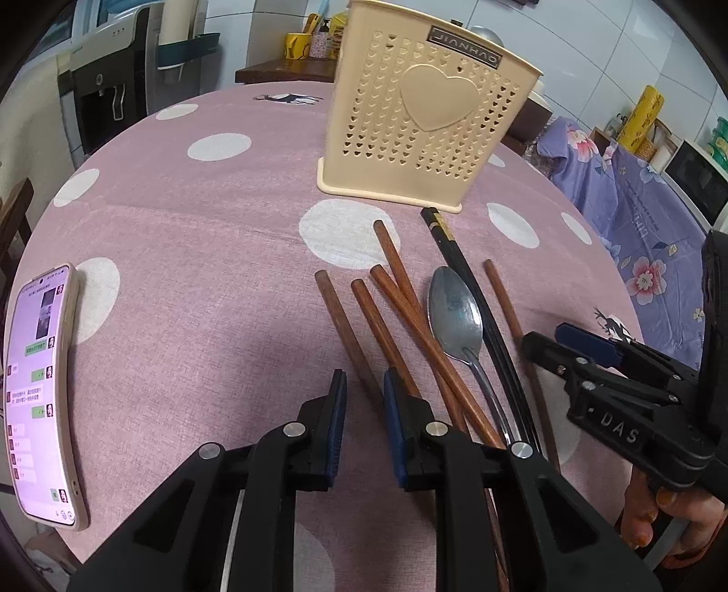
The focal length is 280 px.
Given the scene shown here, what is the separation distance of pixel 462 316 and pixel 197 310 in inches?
5.78

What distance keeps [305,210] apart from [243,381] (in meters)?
0.13

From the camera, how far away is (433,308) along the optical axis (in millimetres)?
153

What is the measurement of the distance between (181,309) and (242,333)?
40 millimetres

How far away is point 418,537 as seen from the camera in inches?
3.70

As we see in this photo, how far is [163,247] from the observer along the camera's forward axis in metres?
0.15

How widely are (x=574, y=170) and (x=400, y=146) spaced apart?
2.236ft

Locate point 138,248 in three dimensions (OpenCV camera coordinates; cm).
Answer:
(-15.4, -3.9, 14.0)

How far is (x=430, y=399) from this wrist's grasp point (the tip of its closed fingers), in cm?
3.7

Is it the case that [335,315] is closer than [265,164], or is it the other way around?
[335,315]

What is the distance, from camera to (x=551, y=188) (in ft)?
1.29

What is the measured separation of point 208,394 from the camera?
0.11 m

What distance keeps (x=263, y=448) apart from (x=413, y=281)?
13.8 cm

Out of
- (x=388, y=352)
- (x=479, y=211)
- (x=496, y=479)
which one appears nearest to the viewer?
(x=496, y=479)

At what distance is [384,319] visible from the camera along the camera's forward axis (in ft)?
0.51

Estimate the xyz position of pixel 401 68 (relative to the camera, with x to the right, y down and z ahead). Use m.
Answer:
(0.023, -0.146, 0.125)

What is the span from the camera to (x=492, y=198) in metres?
0.28

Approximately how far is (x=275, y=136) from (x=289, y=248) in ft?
0.58

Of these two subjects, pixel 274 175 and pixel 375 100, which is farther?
pixel 274 175

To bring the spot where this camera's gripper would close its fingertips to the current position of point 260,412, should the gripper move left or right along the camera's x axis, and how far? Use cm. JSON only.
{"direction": "left", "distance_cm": 4.7}

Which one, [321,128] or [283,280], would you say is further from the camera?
[321,128]

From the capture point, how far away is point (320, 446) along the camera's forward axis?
71 millimetres

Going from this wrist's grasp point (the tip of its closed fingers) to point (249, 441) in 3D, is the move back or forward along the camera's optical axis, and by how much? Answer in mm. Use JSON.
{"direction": "back", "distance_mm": 26}

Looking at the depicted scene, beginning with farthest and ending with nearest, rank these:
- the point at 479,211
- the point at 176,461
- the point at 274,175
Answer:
the point at 479,211
the point at 274,175
the point at 176,461

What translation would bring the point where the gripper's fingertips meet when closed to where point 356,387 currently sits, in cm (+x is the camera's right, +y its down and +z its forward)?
(-0.3, 0.5, 0.0)

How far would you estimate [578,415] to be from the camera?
0.09m

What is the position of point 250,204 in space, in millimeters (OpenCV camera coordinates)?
(-84, -75, 183)
